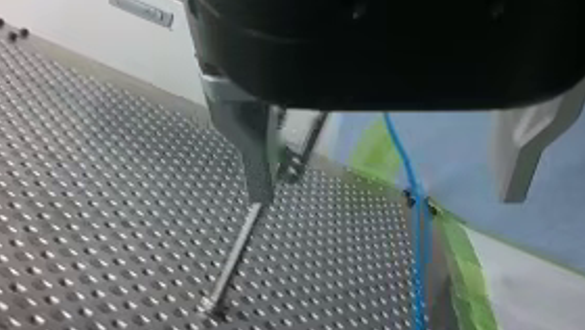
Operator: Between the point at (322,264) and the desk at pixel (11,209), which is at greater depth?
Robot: the point at (322,264)
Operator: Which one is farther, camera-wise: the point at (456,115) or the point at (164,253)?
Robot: the point at (456,115)
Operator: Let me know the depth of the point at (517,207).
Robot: approx. 0.986 m
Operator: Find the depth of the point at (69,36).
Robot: approx. 1.214 m
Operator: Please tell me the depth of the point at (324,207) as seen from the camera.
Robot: approx. 0.653 m
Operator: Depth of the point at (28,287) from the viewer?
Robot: approx. 0.376 m
